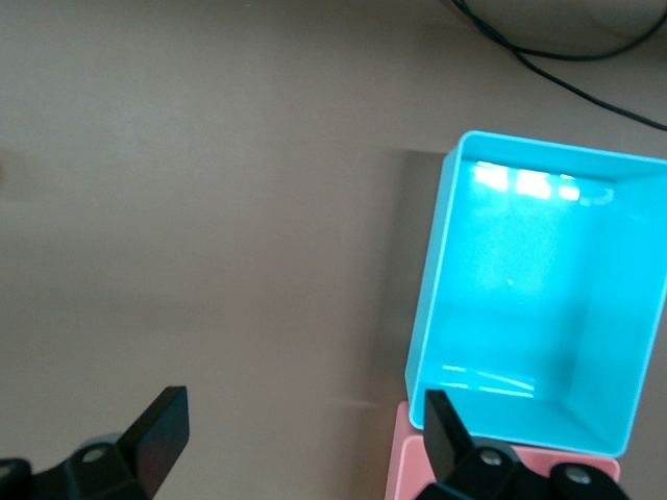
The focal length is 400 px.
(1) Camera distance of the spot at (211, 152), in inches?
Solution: ~19.9 inches
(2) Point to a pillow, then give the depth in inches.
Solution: I can't tell, because I don't see any pillow.
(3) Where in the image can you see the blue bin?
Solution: (521, 303)
